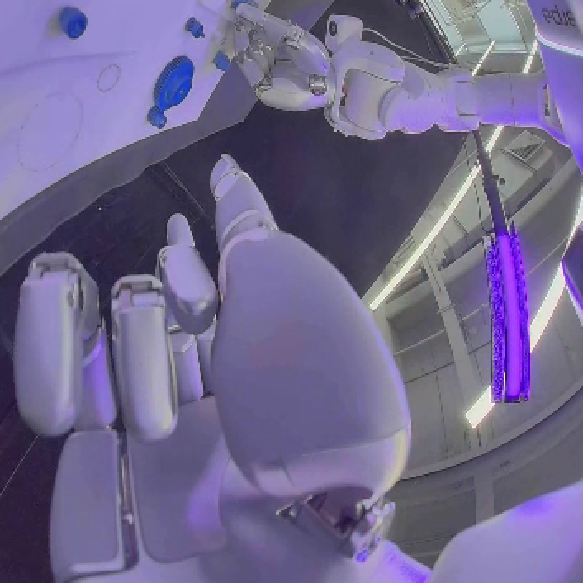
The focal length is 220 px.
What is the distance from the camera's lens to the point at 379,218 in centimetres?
123.5

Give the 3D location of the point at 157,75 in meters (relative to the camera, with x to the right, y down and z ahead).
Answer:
(-0.134, -0.186, 0.161)

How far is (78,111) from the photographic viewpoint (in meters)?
0.097

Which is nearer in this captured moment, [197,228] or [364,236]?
[197,228]

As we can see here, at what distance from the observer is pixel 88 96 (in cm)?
9.7

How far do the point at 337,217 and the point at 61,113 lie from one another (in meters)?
1.194

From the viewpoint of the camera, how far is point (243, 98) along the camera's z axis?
0.513 m

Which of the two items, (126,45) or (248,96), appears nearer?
(126,45)

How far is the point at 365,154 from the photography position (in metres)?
1.081

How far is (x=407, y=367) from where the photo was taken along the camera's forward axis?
104.58 inches

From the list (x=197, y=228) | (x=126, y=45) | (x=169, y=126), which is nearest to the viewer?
(x=126, y=45)

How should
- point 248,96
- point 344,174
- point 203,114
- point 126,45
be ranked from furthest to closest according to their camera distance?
point 344,174
point 248,96
point 203,114
point 126,45

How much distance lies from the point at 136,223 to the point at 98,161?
550mm

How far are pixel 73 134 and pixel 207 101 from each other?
28.5 centimetres

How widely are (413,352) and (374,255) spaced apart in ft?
6.223

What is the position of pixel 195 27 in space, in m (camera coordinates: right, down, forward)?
(-0.083, -0.210, 0.142)

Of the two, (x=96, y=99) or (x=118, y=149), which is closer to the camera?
(x=96, y=99)

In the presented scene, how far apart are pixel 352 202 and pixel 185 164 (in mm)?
857

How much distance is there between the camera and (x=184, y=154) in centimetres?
73.5

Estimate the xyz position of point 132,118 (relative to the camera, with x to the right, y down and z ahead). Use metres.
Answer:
(-0.172, -0.157, 0.174)

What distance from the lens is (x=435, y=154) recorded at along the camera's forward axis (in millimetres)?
1172

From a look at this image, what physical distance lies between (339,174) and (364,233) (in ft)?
1.029

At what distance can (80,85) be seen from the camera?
0.082m
